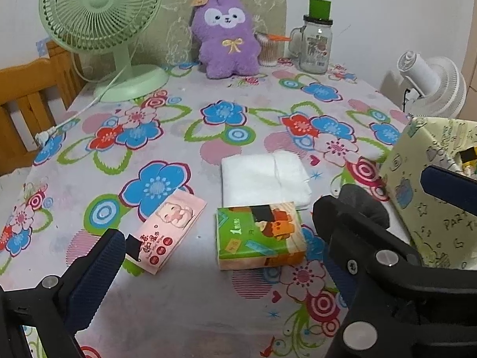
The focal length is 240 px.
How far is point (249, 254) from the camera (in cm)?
17.7
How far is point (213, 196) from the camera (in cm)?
25.5
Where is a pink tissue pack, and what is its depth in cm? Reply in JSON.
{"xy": [169, 230], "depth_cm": 21.2}
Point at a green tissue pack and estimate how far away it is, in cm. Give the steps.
Position in the image: (259, 234)
Edge pixels: (216, 239), (302, 234)
Size in the image = sqrt((302 - 216)^2 + (239 - 234)^2) = 86 px
True size: about 7.0 cm
Depth = focal length * true size / size in the image = 240 * 7.0 / 86 = 19.5 cm
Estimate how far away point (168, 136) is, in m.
0.342
